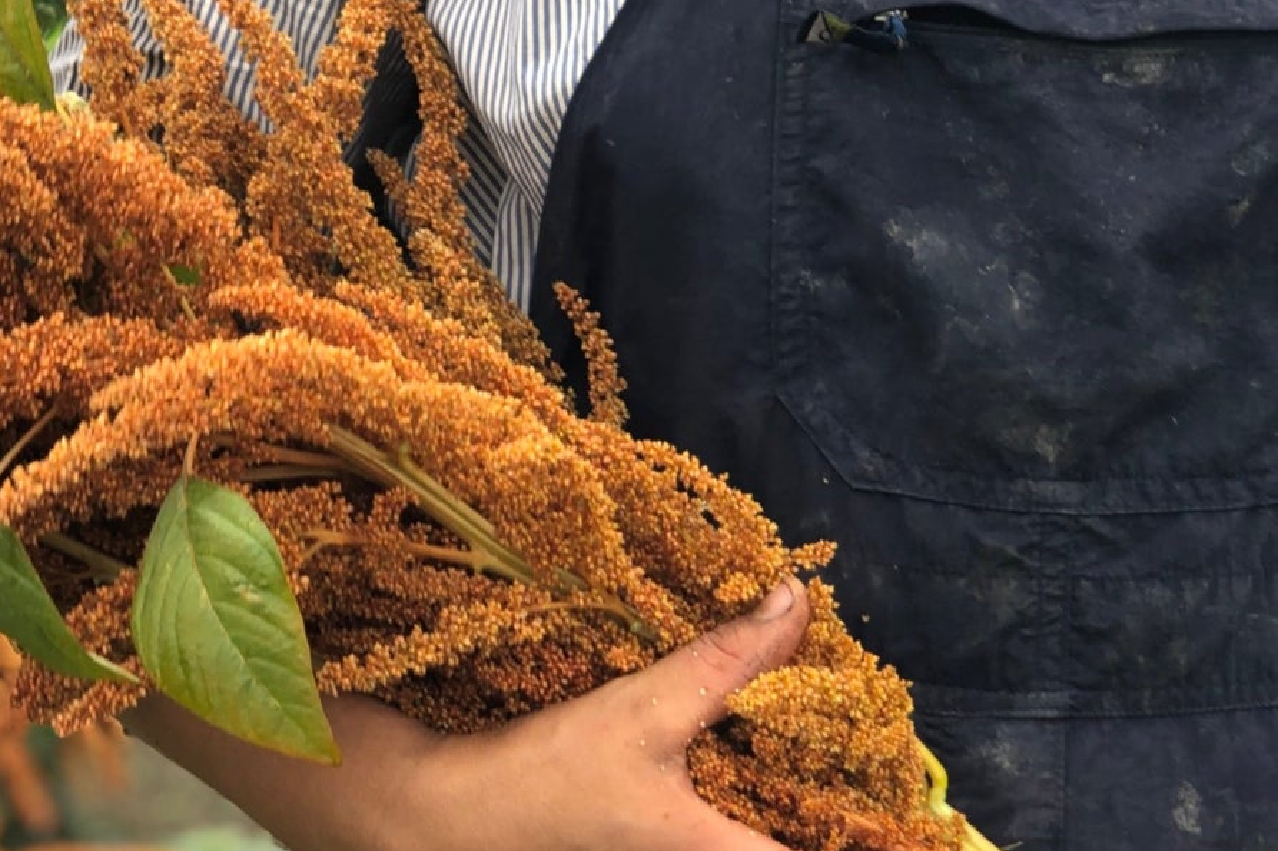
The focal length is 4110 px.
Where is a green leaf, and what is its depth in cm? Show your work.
Position in the image: (226, 624)
Opposite edges: (172, 491), (305, 760)
Span in the image = sqrt((305 - 172)**2 + (760 - 491)**2) = 300 px
Actual span ~ 8.7 cm
Depth = focal length * actual span / span in the image = 4110 * 8.7 / 300 = 119.2 cm
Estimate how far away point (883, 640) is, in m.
1.358
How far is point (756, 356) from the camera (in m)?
1.352
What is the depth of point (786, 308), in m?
1.347
